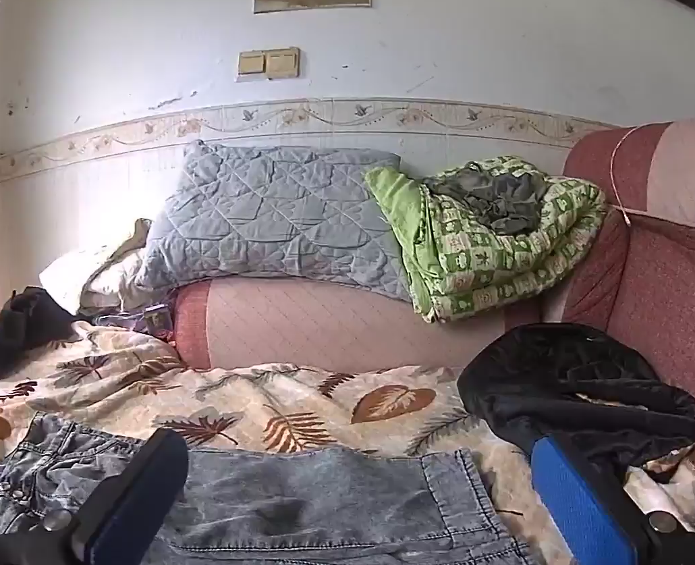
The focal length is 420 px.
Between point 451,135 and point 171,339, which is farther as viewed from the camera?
point 451,135

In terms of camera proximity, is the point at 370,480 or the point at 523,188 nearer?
the point at 370,480

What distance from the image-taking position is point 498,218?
78.0 cm

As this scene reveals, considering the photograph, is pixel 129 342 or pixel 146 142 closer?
pixel 129 342

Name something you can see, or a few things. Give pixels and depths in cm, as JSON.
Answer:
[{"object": "black garment", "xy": [585, 395], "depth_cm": 55.9}]

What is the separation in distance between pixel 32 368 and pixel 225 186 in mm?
614

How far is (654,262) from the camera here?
0.687 meters

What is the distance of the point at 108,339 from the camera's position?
32.17 inches

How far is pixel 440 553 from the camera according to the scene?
0.345m

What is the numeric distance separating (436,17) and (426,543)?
120.0 cm

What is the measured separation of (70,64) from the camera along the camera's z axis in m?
1.003

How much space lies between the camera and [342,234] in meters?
0.821

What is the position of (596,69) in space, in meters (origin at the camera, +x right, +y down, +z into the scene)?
(0.750, -0.667, 0.982)

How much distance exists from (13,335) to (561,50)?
5.376ft

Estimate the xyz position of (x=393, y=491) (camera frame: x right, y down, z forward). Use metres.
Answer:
(0.053, 0.242, 0.438)

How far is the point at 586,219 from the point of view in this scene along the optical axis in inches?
30.32

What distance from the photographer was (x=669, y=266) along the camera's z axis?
0.637 m

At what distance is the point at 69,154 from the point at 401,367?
3.903 ft
